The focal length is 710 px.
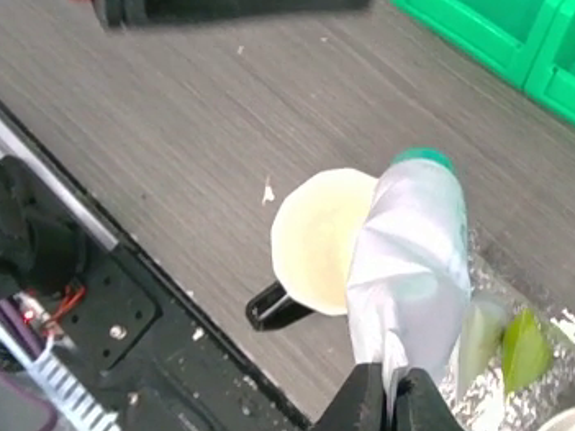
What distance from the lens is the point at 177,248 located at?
57.7cm

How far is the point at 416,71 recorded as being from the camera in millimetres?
534

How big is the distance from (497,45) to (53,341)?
41.0 cm

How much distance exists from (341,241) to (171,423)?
23.0cm

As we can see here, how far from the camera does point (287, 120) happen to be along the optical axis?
0.56m

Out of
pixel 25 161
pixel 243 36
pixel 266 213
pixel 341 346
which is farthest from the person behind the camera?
pixel 25 161

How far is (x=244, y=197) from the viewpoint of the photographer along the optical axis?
0.56 metres

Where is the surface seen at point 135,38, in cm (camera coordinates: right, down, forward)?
(-12.2, -14.4, 63.1)

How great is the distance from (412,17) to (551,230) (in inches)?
7.12

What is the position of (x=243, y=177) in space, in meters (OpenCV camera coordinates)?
(-0.032, -0.028, 0.569)

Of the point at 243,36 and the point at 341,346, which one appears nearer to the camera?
the point at 341,346

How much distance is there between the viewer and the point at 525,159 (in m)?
0.49

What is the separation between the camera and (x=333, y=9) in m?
0.23

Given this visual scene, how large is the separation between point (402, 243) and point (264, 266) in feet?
1.35

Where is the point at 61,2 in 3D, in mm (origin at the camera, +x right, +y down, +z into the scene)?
(-189, -180, 665)

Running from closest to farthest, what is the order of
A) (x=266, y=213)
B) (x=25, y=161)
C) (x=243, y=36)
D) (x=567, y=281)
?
1. (x=567, y=281)
2. (x=266, y=213)
3. (x=243, y=36)
4. (x=25, y=161)

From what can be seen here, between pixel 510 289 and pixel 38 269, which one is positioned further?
pixel 38 269

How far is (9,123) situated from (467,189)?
39.9 centimetres

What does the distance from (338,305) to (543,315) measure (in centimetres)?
16.0

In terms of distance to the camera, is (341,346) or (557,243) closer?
(557,243)

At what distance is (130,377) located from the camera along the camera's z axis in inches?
22.23

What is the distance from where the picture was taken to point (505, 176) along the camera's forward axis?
1.620 ft

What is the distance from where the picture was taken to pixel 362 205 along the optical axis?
407 millimetres
